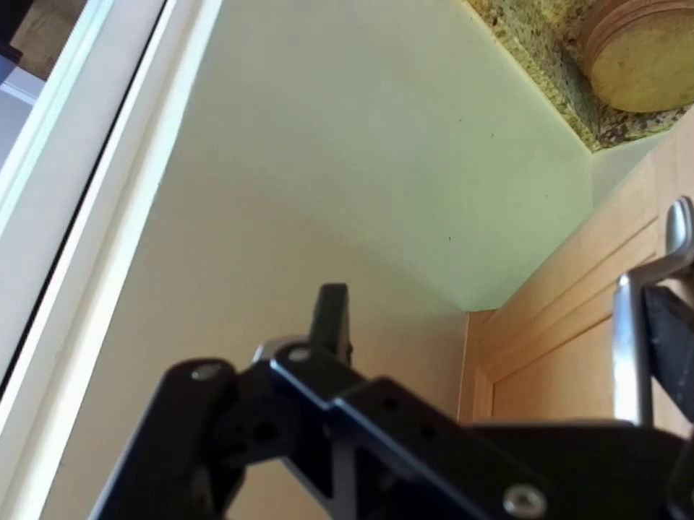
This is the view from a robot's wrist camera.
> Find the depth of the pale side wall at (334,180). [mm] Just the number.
423
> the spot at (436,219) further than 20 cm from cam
Yes.
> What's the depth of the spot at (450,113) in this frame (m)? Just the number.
0.558
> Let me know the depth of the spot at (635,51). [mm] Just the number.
657
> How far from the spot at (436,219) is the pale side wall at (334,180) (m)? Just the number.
0.129
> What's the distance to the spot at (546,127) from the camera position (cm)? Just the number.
72.3
